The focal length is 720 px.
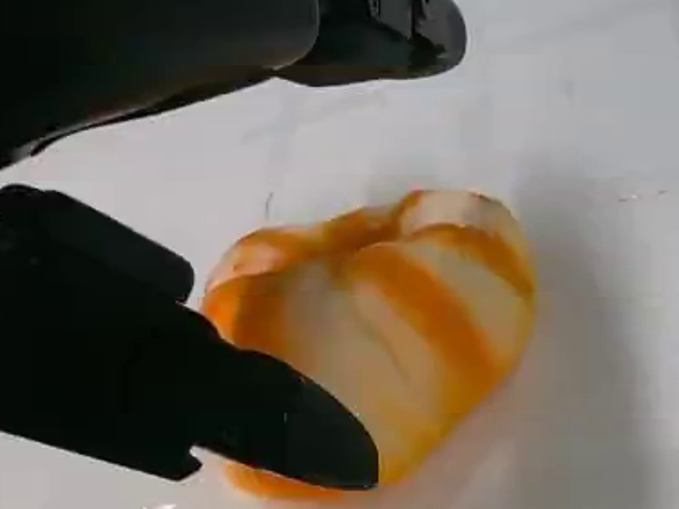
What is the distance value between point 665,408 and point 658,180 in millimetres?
80

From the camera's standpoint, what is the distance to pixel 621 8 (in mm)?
287

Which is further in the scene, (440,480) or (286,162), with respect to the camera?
(286,162)

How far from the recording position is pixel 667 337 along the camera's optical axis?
187 millimetres

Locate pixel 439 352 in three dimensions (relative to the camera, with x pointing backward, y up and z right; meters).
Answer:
(-0.171, -0.023, 0.024)

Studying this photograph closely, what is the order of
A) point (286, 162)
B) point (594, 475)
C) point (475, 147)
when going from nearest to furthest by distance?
point (594, 475) → point (475, 147) → point (286, 162)

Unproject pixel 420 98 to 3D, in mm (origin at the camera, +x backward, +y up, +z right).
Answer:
(-305, 67, 35)

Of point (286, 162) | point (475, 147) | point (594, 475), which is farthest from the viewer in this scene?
point (286, 162)

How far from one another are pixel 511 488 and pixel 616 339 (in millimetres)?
50

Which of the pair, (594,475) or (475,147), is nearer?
(594,475)

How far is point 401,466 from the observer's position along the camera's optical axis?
0.172 m

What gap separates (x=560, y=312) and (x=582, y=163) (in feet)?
0.201

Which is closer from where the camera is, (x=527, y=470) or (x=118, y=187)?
(x=527, y=470)

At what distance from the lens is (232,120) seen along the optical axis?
36.4 cm

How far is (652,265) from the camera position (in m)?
0.203

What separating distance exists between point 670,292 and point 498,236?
5.3cm

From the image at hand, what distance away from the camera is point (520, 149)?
0.846ft

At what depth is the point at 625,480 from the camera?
168mm

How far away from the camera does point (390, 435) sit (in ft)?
0.546

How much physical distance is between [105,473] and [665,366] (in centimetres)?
18.1

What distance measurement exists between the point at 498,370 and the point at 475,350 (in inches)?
0.46

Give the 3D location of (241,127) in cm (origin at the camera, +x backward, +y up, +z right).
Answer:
(-35.4, 6.3, -4.9)

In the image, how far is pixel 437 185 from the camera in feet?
0.866
